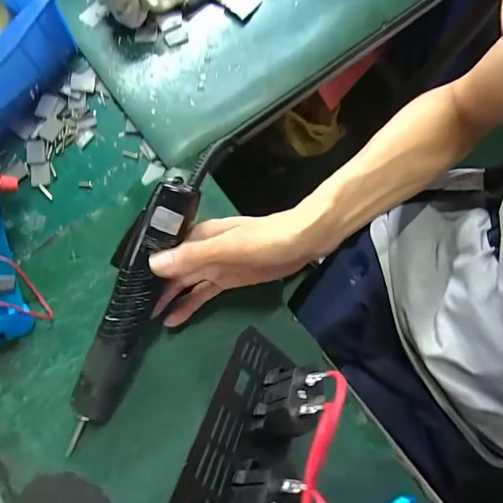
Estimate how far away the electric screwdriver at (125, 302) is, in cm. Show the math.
Opposite edges: (163, 182), (71, 454)
True size across the line of sight ≈ 23.4 cm
Size in pixels = √((163 - 71)² + (454 - 182)²) = 287 px
Focal length ≈ 380 px
Distance from the camera = focal length · true size / size in pixels = 380 · 23.4 / 287 = 31.0 cm
